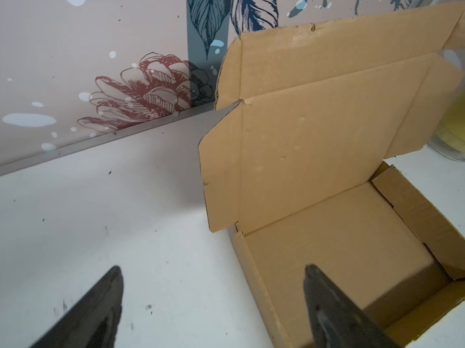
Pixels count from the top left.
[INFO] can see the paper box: Y
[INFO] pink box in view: N
